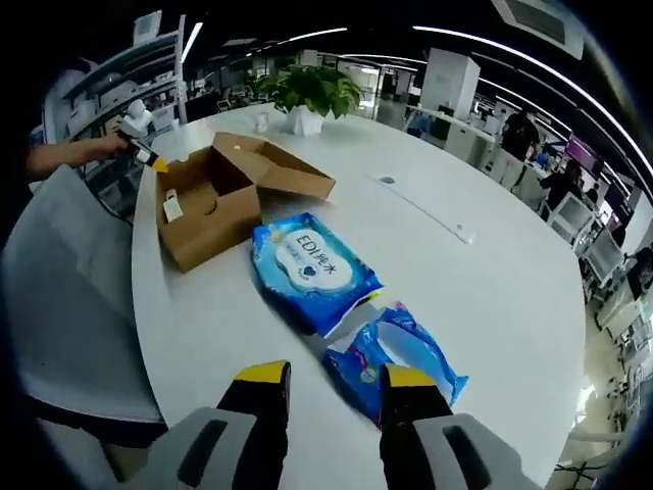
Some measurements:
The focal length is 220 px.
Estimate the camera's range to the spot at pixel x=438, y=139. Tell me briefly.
Depth: 356.0 cm.
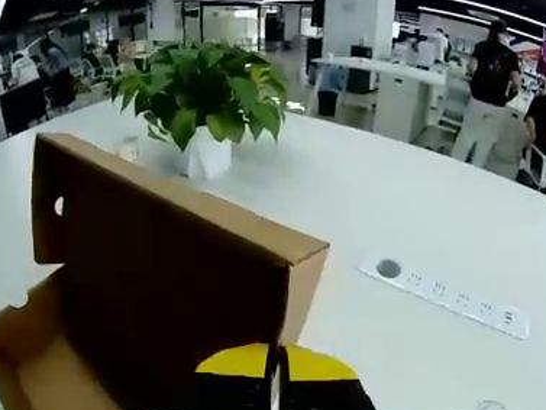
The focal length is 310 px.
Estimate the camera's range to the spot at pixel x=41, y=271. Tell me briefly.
Depth: 40.3 cm.
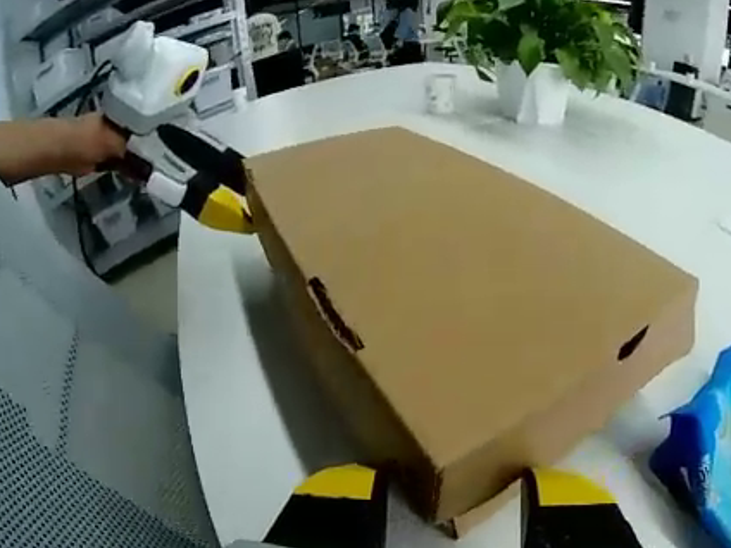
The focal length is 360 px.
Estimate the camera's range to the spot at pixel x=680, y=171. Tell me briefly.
Depth: 40.7 cm.
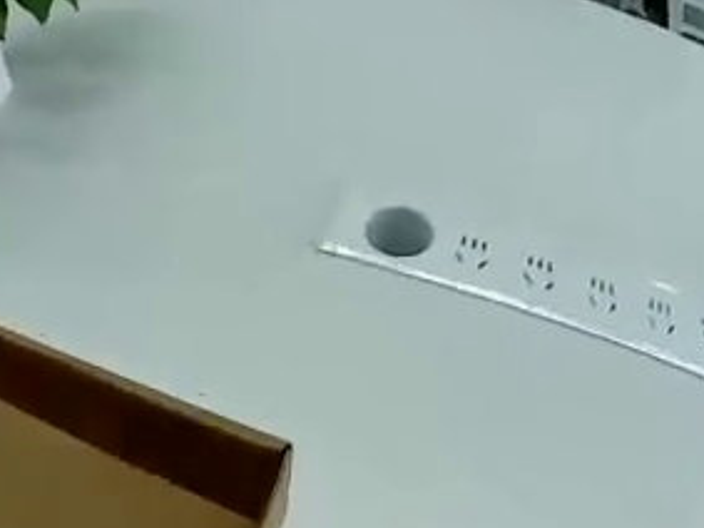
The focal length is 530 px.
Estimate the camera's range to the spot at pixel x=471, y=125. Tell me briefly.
Depth: 40.1 cm.
